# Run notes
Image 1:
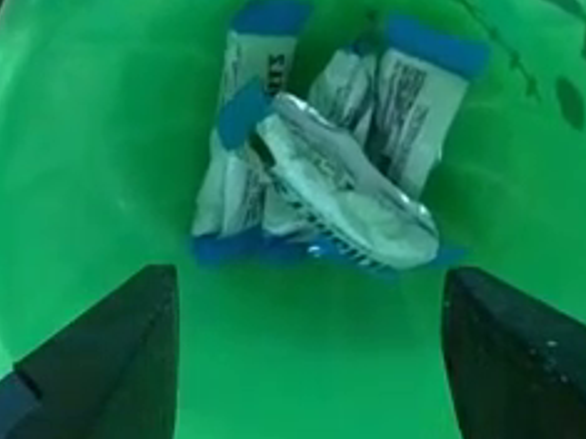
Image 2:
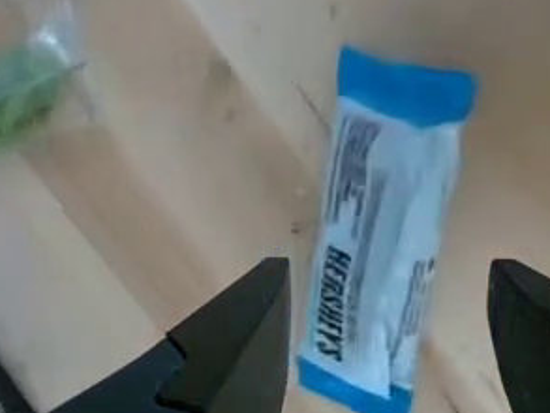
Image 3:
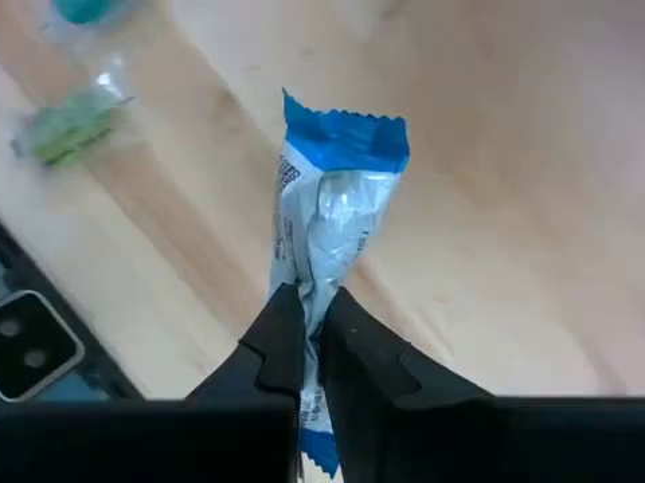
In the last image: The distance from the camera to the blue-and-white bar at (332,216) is 9 cm.
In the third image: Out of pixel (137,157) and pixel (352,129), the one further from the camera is pixel (137,157).
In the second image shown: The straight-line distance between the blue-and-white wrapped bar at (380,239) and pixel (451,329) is 3 cm.
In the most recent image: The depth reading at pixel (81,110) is 18 cm.
